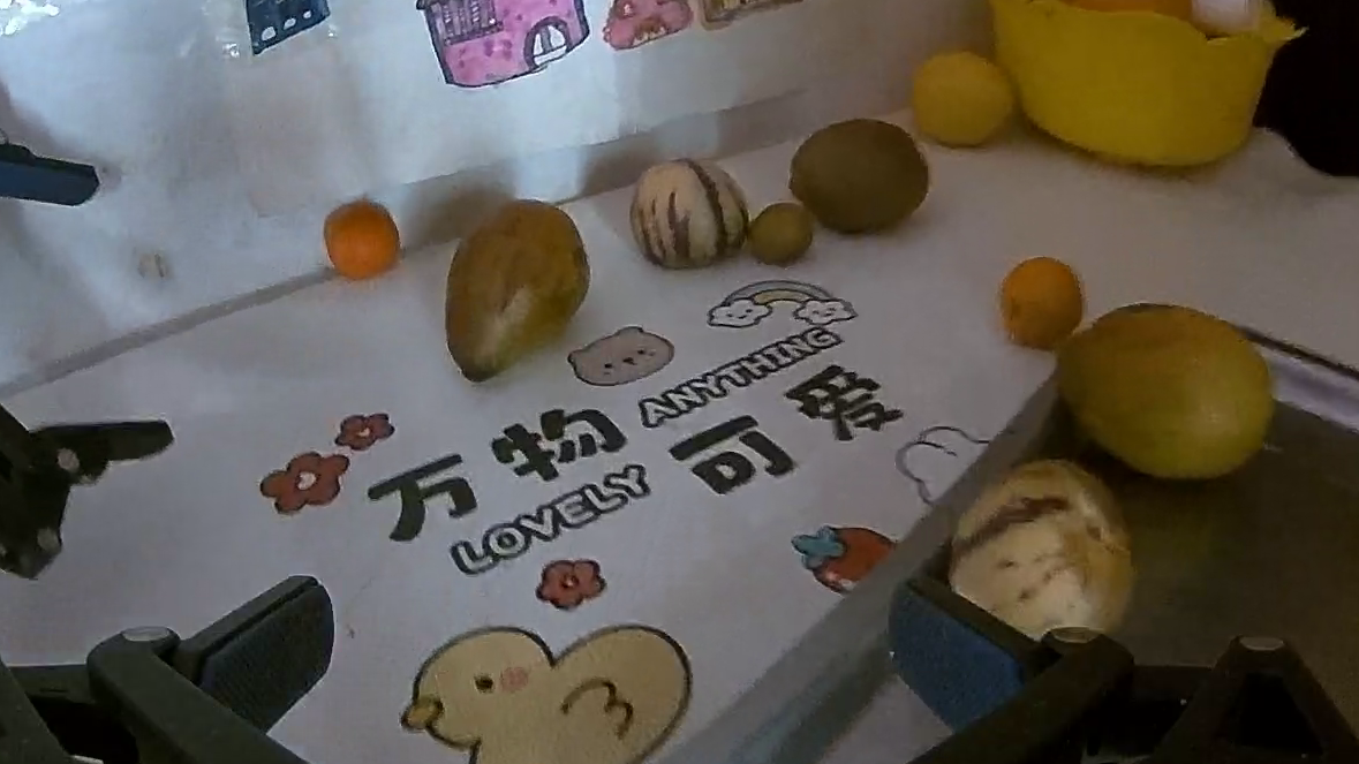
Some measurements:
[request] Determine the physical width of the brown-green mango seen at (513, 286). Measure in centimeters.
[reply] roughly 6.0 cm
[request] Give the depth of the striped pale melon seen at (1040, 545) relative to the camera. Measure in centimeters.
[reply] roughly 17.8 cm
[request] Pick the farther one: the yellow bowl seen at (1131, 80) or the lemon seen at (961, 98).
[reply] the lemon
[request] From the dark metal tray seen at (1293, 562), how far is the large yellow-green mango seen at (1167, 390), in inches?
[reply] roughly 2.8 in
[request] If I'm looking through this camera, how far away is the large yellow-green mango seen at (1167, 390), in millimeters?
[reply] roughly 218 mm
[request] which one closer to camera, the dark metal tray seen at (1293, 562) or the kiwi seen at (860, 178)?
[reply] the dark metal tray
